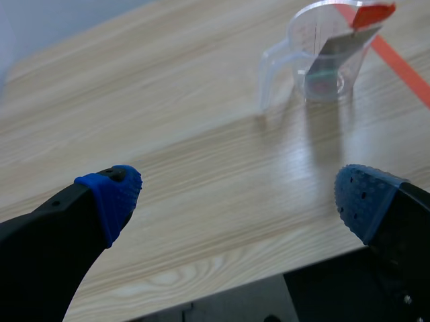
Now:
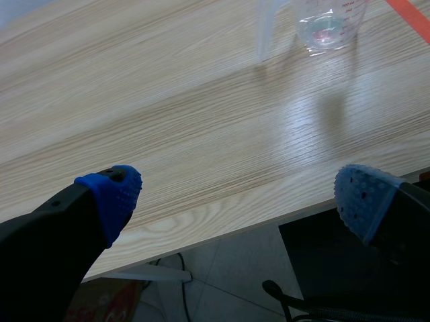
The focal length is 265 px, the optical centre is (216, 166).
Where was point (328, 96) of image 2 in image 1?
[327, 149]
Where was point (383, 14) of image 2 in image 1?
[376, 68]
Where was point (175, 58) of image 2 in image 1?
[178, 104]
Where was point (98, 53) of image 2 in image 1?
[103, 95]
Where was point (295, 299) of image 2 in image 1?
out of view
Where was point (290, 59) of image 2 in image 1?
[289, 110]
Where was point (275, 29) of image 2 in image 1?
[274, 78]
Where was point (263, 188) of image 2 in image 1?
[265, 242]
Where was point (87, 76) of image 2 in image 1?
[91, 119]
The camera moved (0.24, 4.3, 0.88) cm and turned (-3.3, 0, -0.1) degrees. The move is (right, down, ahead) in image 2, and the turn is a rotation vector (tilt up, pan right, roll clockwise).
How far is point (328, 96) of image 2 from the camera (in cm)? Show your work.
Match in image 1: (327, 149)
Lens distortion: small
With the camera's turn undone = (327, 149) rotated by (3.3, 0, 0.1) degrees = (328, 134)
Shift in y = 134 − 96 = 38 px
Pixels from centre = 134 − 166 = -32 px
Depth = (focal length × move down − pixels from centre × move ahead) ÷ shift = (265 × 4.3 − (-32) × 0.88) ÷ 38 = (1139.5 − (-28.16)) ÷ 38 = 1167.66 ÷ 38 = 30.7 cm
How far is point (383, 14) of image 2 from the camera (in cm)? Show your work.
Match in image 1: (376, 68)
Lens distortion: small
With the camera's turn undone = (376, 68) rotated by (3.3, 0, 0.1) degrees = (380, 51)
Shift in y = 51 − 14 = 37 px
Pixels from centre = 51 − 166 = -115 px
Depth = (focal length × move down − pixels from centre × move ahead) ÷ shift = (265 × 4.3 − (-115) × 0.88) ÷ 37 = (1139.5 − (-101.2)) ÷ 37 = 1240.7 ÷ 37 = 33.5 cm
